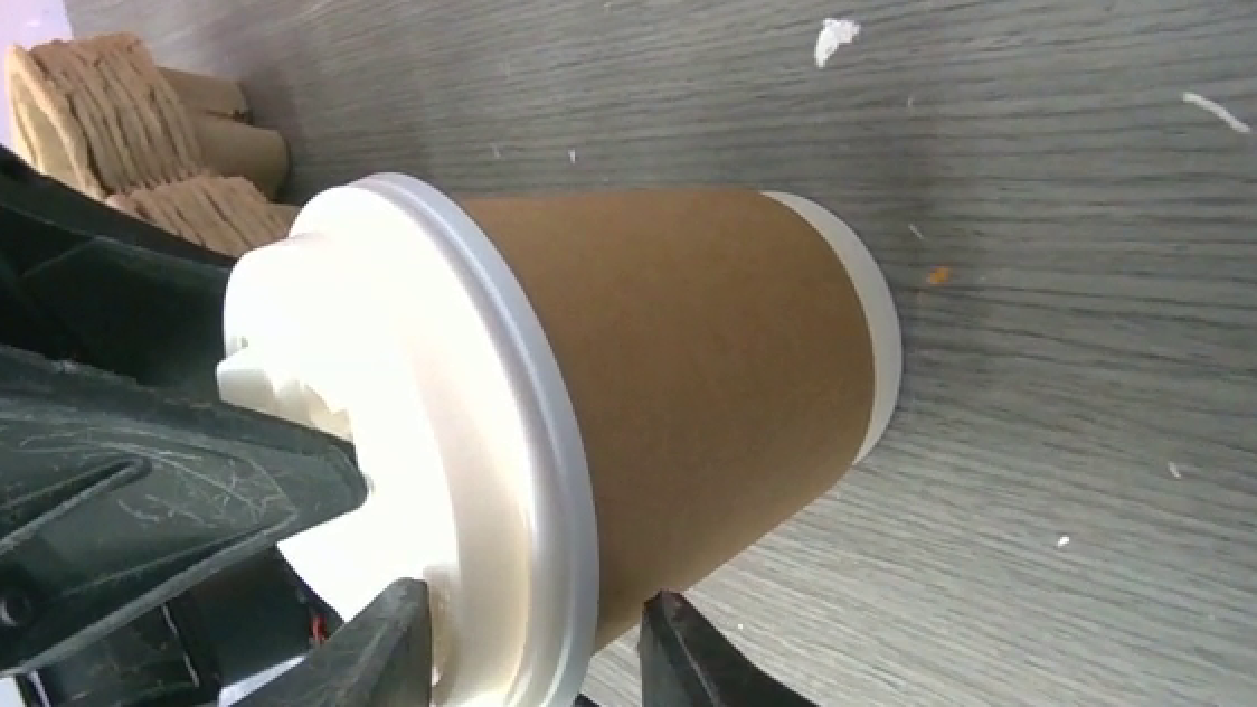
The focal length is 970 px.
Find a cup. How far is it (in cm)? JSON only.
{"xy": [598, 368], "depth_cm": 13.5}
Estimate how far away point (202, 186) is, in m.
0.30
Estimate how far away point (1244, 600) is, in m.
0.14
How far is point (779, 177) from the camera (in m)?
0.19
